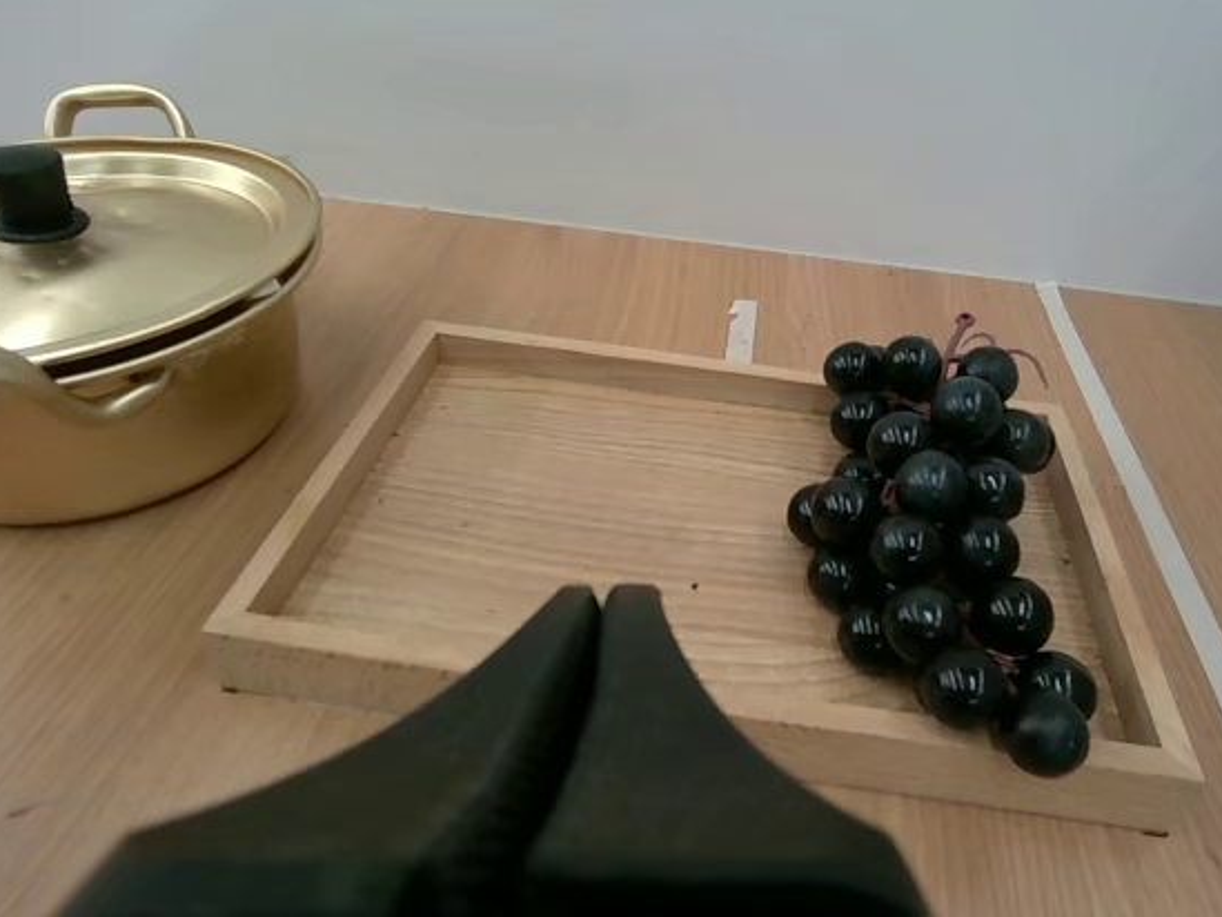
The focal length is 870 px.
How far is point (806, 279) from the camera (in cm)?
45.9
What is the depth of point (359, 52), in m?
0.442
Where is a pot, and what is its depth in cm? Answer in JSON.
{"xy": [121, 328], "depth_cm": 24.5}
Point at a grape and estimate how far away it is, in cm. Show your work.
Location: (933, 537)
Edge pixels: (876, 534), (938, 565)
Span in pixels = sqrt((938 - 876)^2 + (565 - 534)^2) = 69 px
Real span: about 1.8 cm
Depth = focal length * real span / span in pixels = 870 * 1.8 / 69 = 22.7 cm
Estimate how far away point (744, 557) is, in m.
0.285
